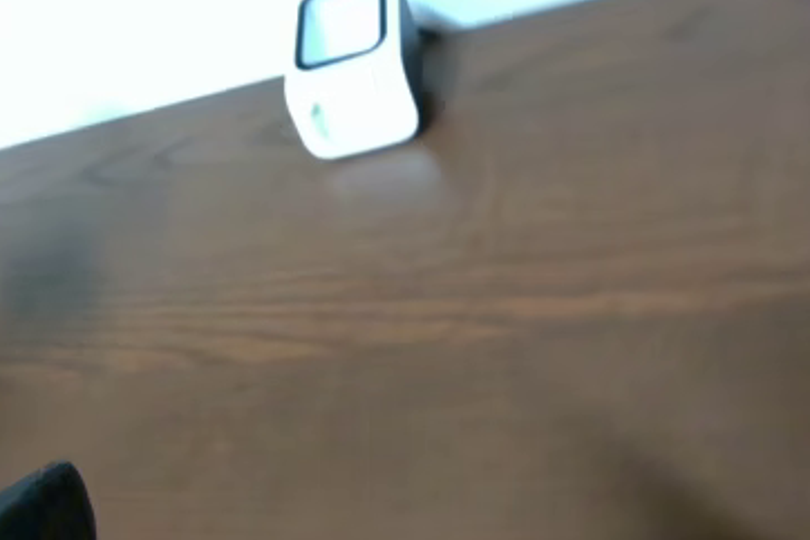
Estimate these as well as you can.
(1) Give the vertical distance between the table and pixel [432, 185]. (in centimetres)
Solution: 0.0 centimeters.
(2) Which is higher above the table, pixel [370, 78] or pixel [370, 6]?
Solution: Pixel [370, 6].
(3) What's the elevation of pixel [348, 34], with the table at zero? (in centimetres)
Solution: 7.3 centimeters.
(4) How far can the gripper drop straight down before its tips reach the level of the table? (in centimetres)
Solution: 17.5 centimeters.
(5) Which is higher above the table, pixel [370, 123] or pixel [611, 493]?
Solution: Pixel [370, 123].
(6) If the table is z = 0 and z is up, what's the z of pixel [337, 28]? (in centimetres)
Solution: 7.6 centimeters.
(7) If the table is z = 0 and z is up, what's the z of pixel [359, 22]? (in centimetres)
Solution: 7.6 centimeters.
